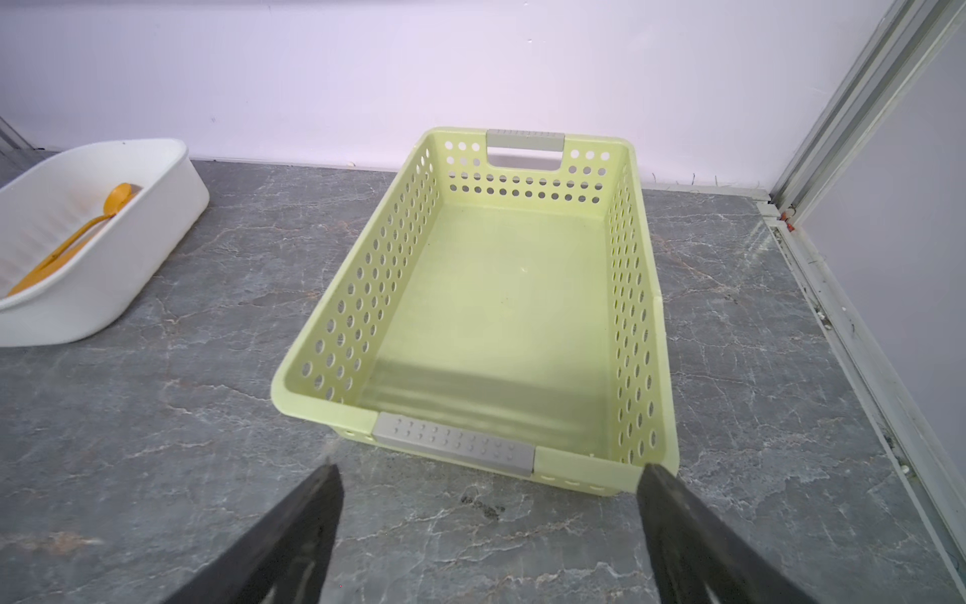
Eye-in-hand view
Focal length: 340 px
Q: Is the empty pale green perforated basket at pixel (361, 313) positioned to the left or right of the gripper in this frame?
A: left
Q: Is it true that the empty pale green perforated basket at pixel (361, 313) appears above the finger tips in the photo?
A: yes
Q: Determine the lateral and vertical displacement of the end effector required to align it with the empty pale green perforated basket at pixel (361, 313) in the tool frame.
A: 92 millimetres to the left, 41 millimetres down
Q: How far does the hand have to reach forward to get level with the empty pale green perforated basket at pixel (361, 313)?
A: ~159 millimetres
